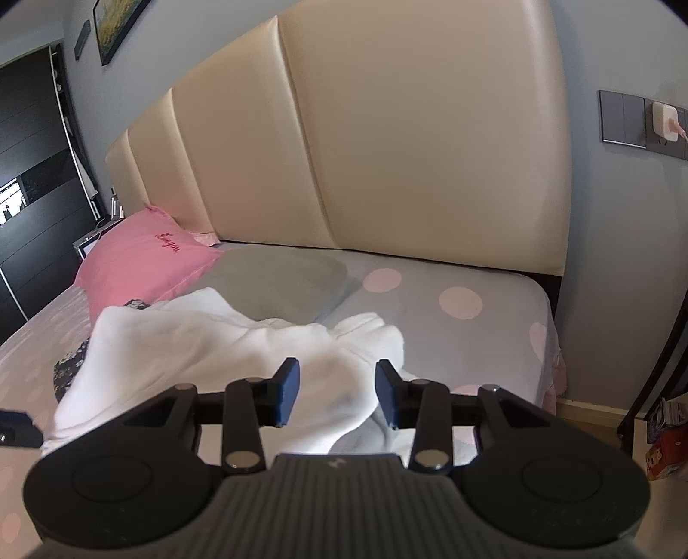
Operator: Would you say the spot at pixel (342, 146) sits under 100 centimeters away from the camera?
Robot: yes
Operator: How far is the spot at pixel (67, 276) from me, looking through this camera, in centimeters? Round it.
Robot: About 174 centimeters from the camera.
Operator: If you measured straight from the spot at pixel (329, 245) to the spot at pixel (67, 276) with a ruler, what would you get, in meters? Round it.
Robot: Somewhere around 2.23 meters.
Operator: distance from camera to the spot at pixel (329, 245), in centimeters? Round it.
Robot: It's about 72 centimeters away.
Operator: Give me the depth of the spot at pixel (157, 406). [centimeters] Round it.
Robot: Looks like 8 centimeters.
